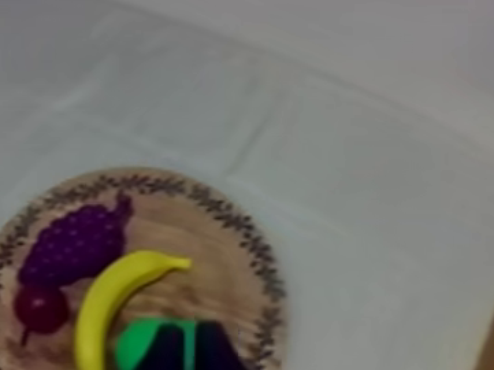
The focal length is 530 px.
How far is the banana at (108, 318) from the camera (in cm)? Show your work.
Physical span ≈ 12.3 cm
Endpoints: (76, 364), (156, 253)
Span in the image = sqrt((156 - 76)^2 + (364 - 253)^2) = 137 px
Depth = focal length * physical span / span in the image = 530 * 12.3 / 137 = 47.6 cm
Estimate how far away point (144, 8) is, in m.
0.684
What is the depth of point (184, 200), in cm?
52.8
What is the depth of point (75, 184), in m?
0.541
